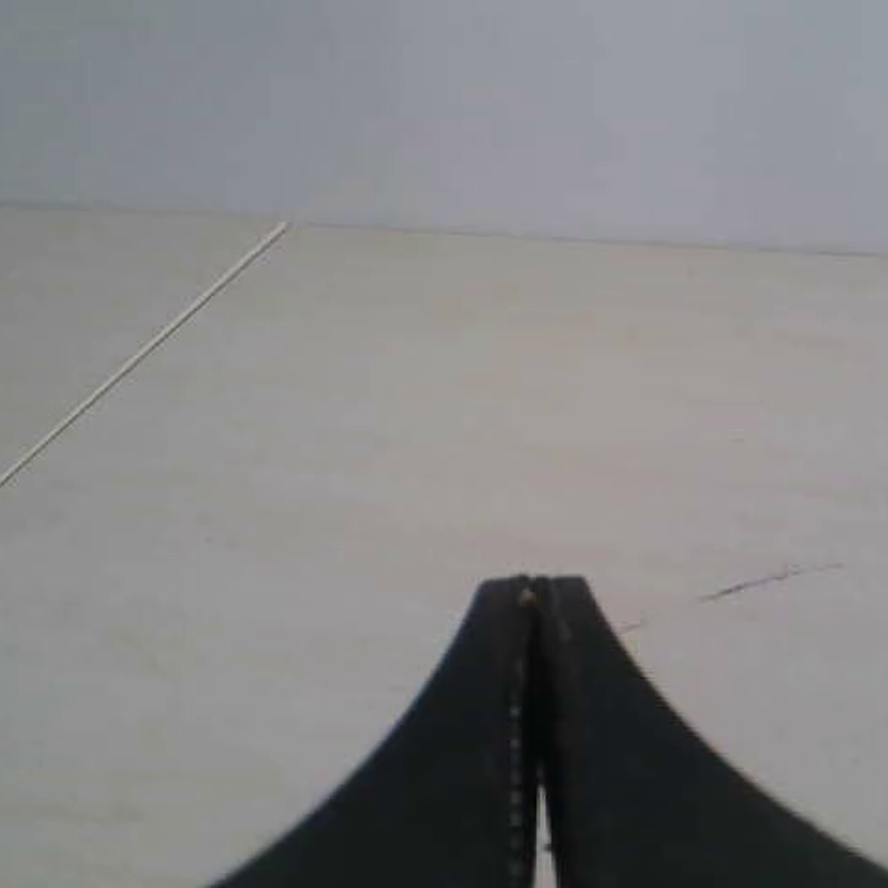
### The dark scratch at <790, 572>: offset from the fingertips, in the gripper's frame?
11.6 centimeters right, 13.5 centimeters down, 24.3 centimeters forward

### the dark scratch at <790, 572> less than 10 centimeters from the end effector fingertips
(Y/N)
N

